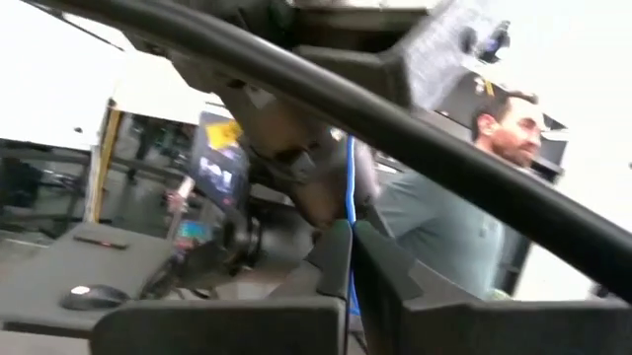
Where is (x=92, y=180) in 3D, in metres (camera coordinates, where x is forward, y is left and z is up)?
(2.235, 1.627, -0.019)

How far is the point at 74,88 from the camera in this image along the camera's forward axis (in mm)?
2340

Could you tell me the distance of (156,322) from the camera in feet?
0.113

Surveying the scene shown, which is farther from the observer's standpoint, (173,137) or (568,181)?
(568,181)

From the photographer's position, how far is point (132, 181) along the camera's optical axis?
10.317 feet

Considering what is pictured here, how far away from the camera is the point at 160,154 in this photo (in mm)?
3231

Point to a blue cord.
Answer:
(350, 187)

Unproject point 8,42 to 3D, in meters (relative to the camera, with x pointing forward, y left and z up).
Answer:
(1.940, 1.920, 0.829)

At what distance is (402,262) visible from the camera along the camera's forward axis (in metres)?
0.072

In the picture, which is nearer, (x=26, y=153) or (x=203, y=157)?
(x=203, y=157)

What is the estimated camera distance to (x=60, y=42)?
86.08 inches

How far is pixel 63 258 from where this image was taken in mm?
888

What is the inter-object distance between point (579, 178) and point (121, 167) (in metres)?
5.553

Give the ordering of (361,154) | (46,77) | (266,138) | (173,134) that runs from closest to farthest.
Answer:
(266,138) < (361,154) < (46,77) < (173,134)

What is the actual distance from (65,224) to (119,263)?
2454 mm

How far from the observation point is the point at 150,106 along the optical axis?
2.818m

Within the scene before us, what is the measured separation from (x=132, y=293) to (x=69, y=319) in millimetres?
160

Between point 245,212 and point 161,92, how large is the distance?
121.27 inches
